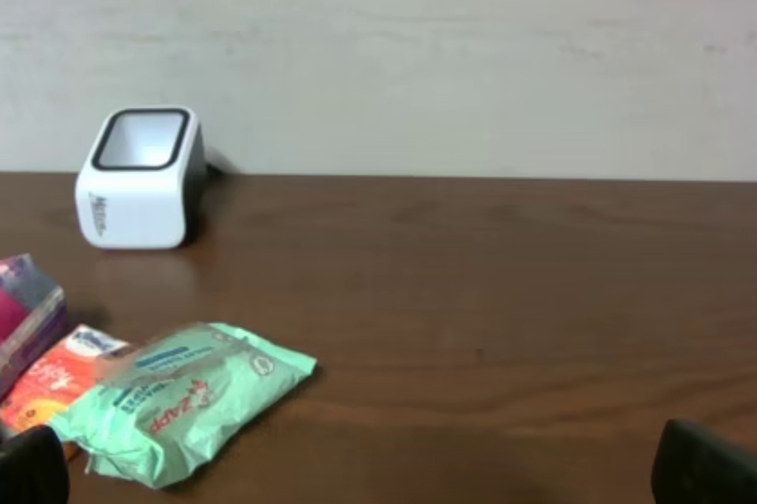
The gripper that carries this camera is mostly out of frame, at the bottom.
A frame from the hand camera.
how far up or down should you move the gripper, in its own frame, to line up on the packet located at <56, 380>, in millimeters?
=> down 115
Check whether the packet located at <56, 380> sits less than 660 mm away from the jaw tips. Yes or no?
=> yes
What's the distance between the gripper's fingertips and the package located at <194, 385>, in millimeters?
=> 226
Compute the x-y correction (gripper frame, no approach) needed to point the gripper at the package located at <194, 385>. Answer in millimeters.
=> left 82; down 111
